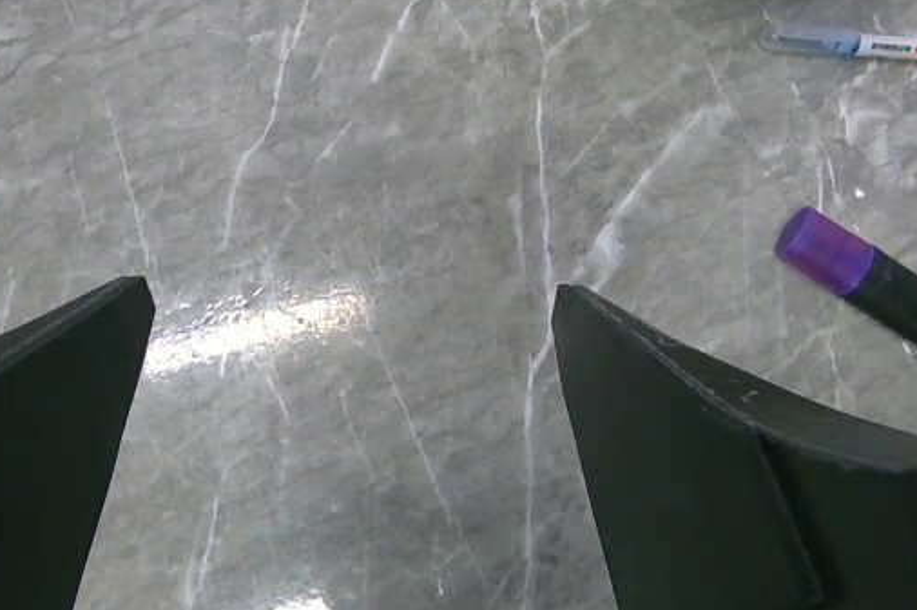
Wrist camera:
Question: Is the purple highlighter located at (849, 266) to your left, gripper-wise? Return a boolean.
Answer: False

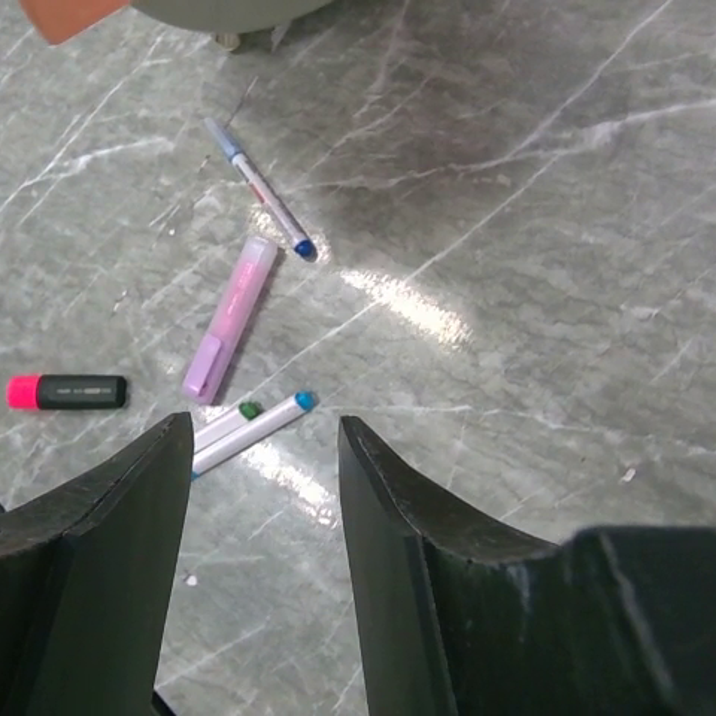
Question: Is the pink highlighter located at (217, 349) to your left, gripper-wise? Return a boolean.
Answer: True

